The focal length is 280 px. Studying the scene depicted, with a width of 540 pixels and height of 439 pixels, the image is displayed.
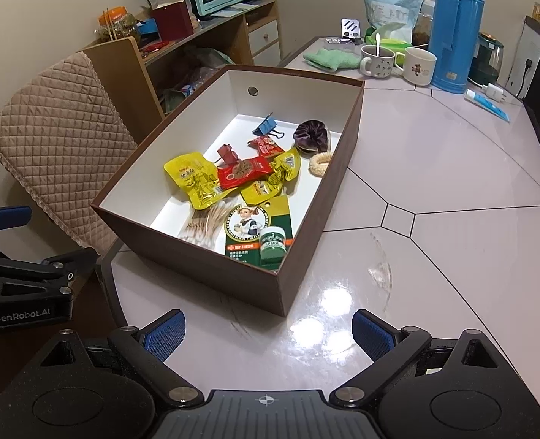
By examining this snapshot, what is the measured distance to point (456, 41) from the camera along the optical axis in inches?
18.36

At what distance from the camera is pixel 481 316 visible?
0.914 feet

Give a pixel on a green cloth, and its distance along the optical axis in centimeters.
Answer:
(330,59), 63.2 centimeters

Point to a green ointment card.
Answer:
(256,229)

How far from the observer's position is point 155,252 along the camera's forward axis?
0.321m

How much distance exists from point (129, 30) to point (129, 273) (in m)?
0.981

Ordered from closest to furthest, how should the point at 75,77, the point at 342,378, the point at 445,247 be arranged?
the point at 342,378
the point at 445,247
the point at 75,77

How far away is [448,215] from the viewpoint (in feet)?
1.220

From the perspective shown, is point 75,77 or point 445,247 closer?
point 445,247

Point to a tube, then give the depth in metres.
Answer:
(487, 103), 0.525 metres

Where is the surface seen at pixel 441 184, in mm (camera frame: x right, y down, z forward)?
(283, -64, 407)

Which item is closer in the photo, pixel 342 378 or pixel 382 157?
pixel 342 378

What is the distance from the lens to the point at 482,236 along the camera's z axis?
345 mm

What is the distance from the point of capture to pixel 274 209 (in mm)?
393

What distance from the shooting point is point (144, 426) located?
4.0 cm

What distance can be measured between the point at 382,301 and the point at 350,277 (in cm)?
5.0

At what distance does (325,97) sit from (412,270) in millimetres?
301

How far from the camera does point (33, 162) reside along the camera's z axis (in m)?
0.612

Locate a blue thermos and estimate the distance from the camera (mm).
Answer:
[453, 38], 464 mm

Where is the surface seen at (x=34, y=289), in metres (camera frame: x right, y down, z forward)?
(-0.122, 0.033, 0.106)

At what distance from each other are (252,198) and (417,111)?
1.371 feet
